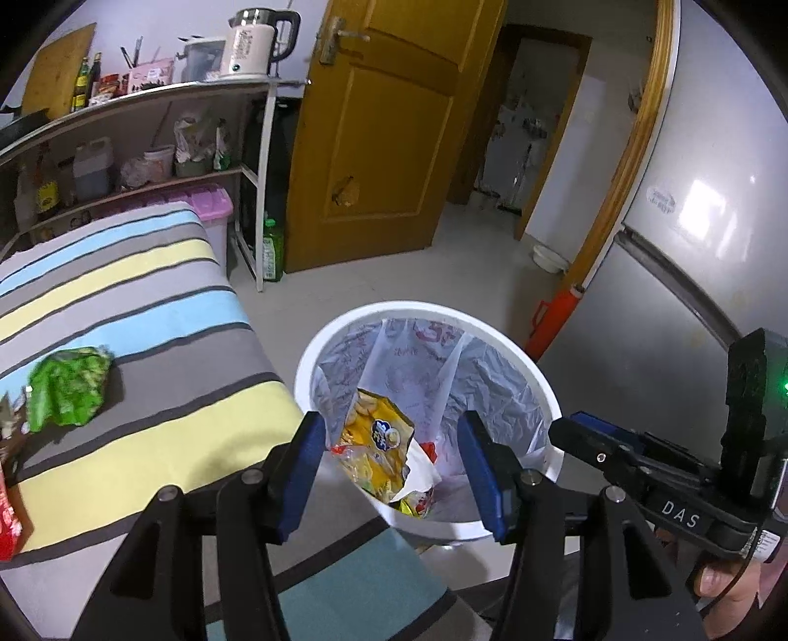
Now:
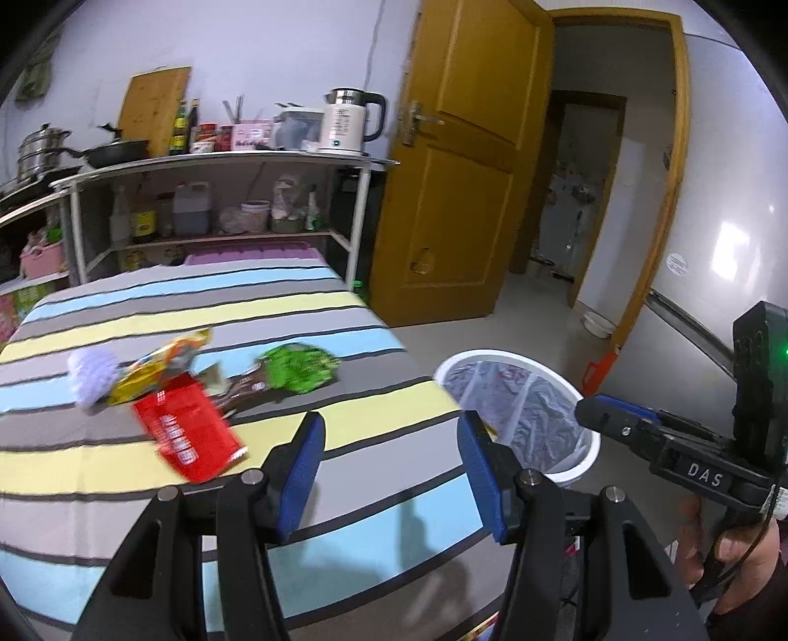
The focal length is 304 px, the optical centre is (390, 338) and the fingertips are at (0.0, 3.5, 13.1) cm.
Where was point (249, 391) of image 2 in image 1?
[20, 436]
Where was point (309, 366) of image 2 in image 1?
[79, 384]
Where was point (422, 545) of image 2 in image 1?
out of view
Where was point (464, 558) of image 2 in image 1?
out of view
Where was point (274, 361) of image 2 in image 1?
[34, 388]
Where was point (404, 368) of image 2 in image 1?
[229, 363]
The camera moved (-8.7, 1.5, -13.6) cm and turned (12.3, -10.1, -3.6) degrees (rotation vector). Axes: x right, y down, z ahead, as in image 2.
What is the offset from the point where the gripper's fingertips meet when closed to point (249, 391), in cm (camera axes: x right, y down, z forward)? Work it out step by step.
Same point in image 1: (20, 436)
Lens distortion: too large to triangulate
Depth by eye ≈ 21.8 cm
Right of the camera ≈ -11.1 cm
Down from the camera ≈ 4.2 cm
Offset = (right, down, depth) - fingertips = (-11.1, 4.2, 21.8) - (0.0, 3.5, 13.1) = (-11.1, 0.7, 8.7) cm
Would closing now pinch that exact spot? no
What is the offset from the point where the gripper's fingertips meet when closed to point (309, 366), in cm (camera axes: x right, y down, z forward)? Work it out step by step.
Same point in image 1: (79, 384)
Lens distortion: too large to triangulate
Depth by eye ≈ 25.6 cm
Right of the camera ≈ -7.0 cm
Down from the camera ≈ 2.4 cm
Offset = (right, down, depth) - fingertips = (-7.0, 2.4, 25.6) - (0.0, 3.5, 13.1) = (-7.0, -1.1, 12.5) cm
Would closing now pinch that exact spot? no
